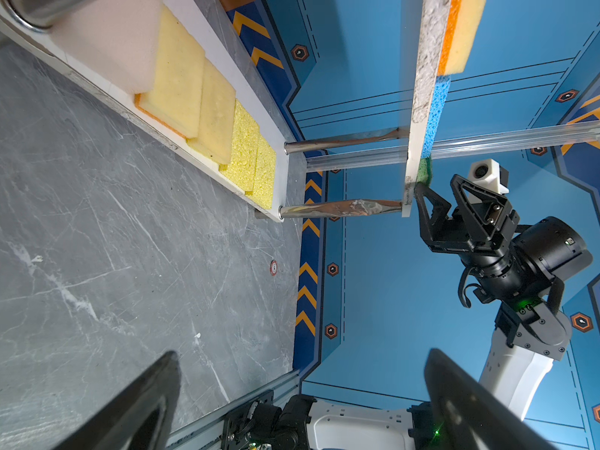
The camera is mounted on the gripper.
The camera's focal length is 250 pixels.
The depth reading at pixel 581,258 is 32.4 cm.
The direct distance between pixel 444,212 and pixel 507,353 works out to 20.7 cm.
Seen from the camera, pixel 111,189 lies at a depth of 30.1 cm.
